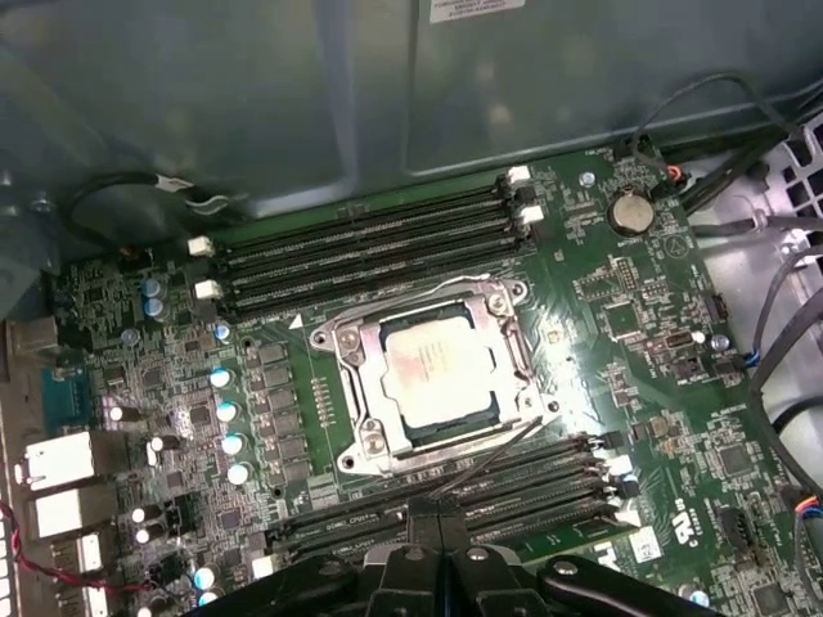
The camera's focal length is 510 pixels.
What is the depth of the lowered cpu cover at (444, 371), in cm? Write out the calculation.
Real size: about 8.3 cm
Opposite edges: (346, 398), (527, 349)
Apparent size = sqrt((527 - 346)^2 + (398 - 349)^2) = 188 px
Distance = focal length * real size / apparent size = 510 * 8.3 / 188 = 22.5 cm
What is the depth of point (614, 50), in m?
0.19
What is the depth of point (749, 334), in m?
0.26
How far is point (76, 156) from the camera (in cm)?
16.9
